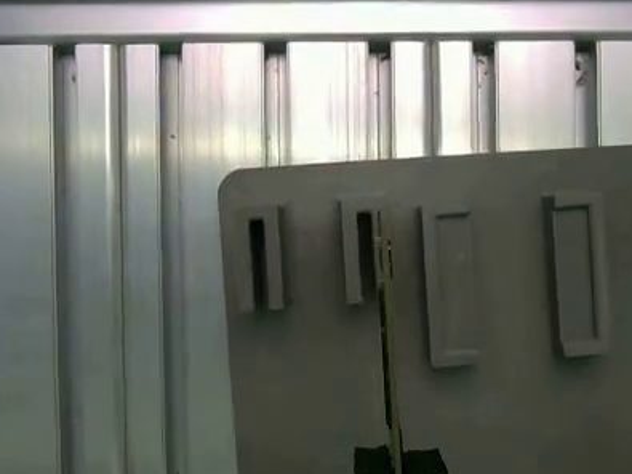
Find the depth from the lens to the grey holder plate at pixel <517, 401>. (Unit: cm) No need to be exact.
23

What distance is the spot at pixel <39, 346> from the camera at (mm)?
246

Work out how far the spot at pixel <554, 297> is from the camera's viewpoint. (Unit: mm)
224

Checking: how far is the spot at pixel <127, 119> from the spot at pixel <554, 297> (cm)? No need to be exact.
17

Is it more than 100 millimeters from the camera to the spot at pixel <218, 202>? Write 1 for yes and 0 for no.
1

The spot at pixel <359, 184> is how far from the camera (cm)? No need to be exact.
23

